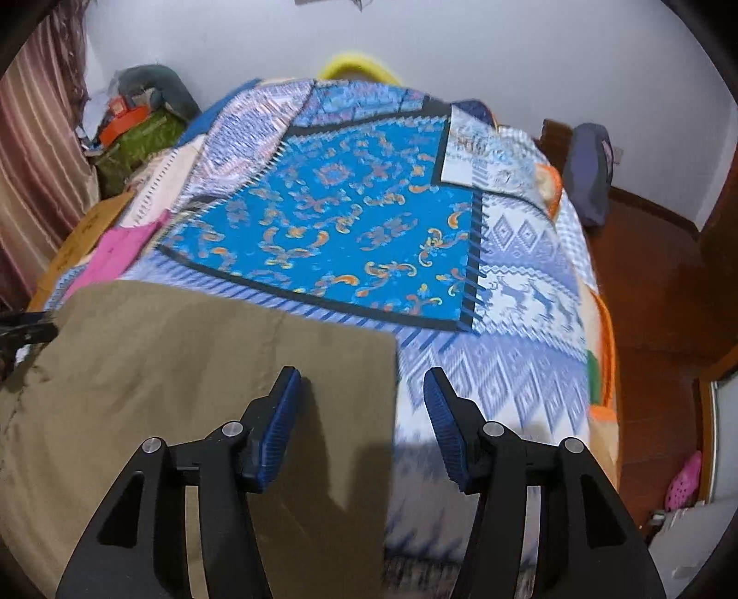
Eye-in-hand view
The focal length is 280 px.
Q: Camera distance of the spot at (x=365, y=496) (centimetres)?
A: 9.9 centimetres
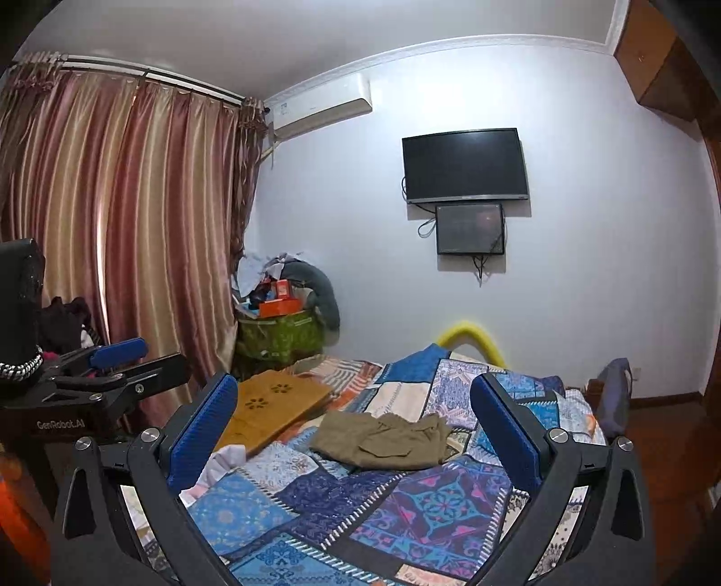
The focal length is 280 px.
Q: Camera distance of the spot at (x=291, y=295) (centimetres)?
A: 181.4 centimetres
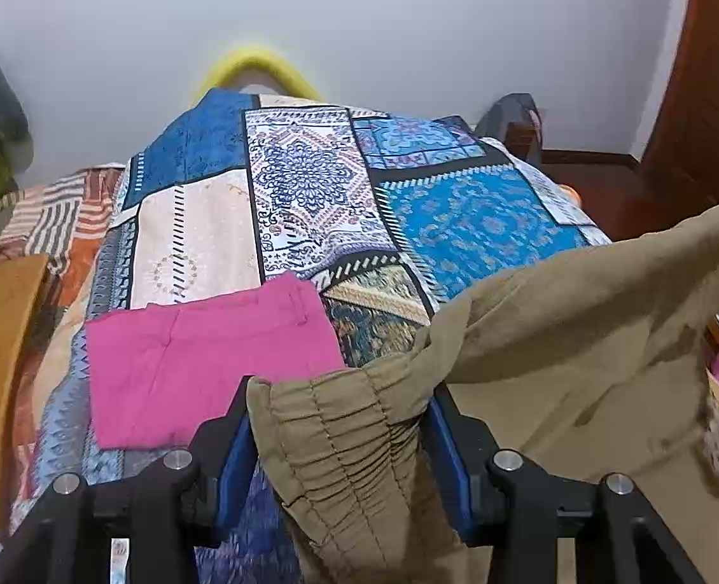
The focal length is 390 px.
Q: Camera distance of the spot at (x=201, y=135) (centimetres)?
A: 53.2 centimetres
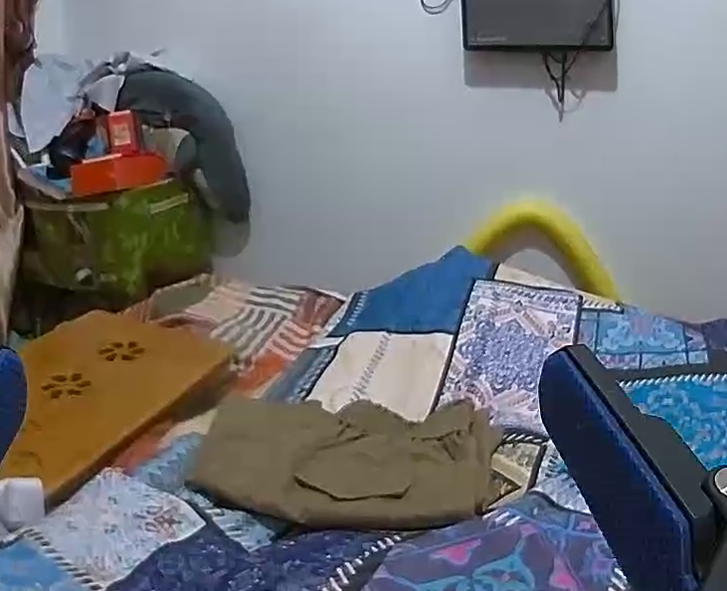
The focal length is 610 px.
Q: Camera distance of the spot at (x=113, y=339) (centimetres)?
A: 101.2 centimetres
